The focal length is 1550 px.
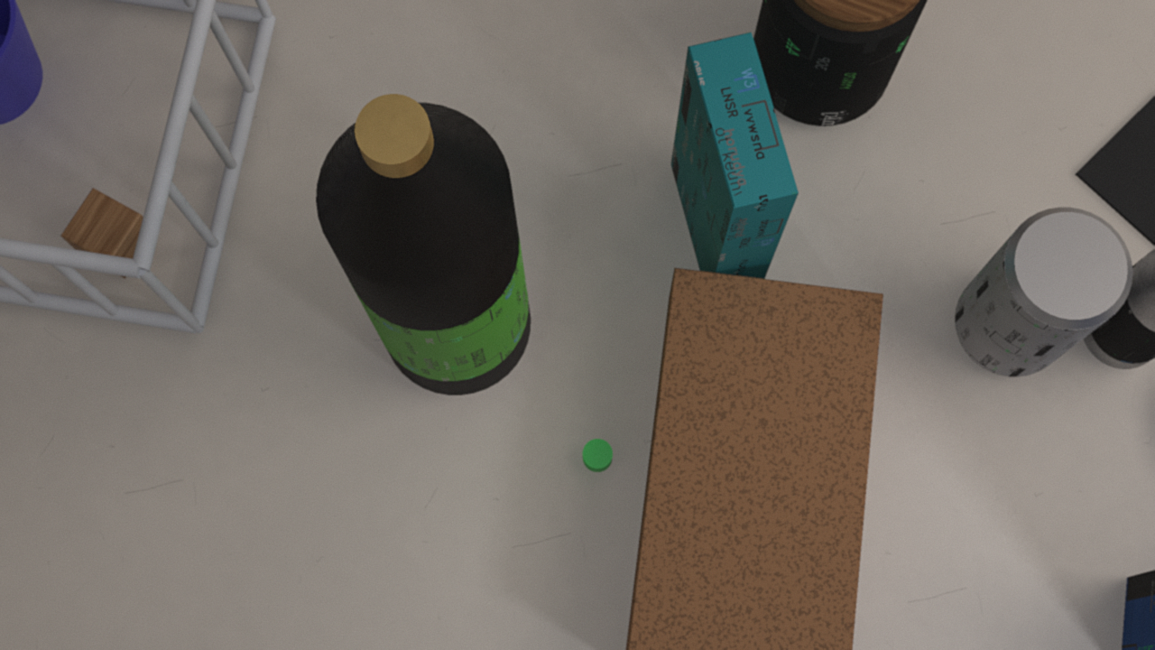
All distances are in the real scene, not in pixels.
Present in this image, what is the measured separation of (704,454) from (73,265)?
345 mm

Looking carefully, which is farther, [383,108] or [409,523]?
[409,523]

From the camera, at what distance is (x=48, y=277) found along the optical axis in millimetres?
929

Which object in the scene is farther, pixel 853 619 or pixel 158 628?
pixel 158 628

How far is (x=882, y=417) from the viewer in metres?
0.90

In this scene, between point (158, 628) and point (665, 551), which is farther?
point (158, 628)

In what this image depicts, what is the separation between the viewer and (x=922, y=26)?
37.98 inches

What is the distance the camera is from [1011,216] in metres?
0.93

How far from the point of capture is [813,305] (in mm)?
855

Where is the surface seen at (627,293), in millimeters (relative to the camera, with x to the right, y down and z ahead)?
(30, -19, 923)

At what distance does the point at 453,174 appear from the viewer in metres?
0.65

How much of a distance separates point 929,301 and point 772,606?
221mm

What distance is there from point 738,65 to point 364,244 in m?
0.22

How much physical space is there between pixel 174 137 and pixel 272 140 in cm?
13.8

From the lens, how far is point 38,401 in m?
0.91

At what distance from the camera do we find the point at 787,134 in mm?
948

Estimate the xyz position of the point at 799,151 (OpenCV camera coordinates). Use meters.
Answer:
(0.136, -0.106, 0.945)
